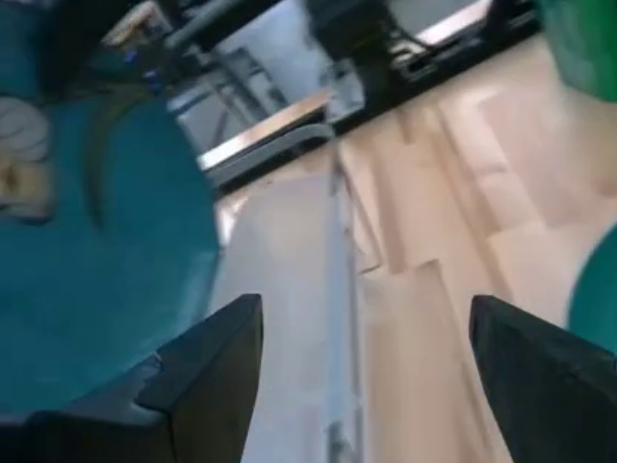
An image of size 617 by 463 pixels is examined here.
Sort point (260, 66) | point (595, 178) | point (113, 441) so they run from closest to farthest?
point (113, 441) < point (595, 178) < point (260, 66)

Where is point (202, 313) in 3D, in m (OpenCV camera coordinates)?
(-0.063, 0.049, 0.291)

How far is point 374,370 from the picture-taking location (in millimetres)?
355

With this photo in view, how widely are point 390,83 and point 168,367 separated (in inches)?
23.02

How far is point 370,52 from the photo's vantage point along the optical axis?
0.583 metres

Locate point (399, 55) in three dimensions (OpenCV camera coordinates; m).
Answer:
(0.118, -0.227, 0.615)

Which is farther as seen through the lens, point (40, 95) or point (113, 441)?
point (40, 95)

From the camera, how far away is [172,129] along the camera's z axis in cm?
31.8

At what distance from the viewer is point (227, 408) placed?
8.0 cm

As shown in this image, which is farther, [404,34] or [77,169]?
[404,34]

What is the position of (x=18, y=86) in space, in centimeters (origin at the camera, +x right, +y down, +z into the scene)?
(-14.7, -7.4, 24.7)

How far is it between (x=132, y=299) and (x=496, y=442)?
0.222 metres

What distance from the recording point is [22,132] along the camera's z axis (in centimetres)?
24.1

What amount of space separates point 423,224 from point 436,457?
208 mm

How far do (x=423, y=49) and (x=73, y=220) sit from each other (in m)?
0.507

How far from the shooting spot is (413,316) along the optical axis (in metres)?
0.370

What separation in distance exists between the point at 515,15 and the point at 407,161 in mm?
227

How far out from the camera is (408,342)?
0.357 meters

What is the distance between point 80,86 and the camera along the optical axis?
0.276 m

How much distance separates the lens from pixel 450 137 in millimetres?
505

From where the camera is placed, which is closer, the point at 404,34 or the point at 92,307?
the point at 92,307

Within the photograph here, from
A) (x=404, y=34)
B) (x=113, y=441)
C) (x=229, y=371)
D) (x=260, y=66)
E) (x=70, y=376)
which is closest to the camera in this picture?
(x=113, y=441)

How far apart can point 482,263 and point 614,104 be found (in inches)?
7.60
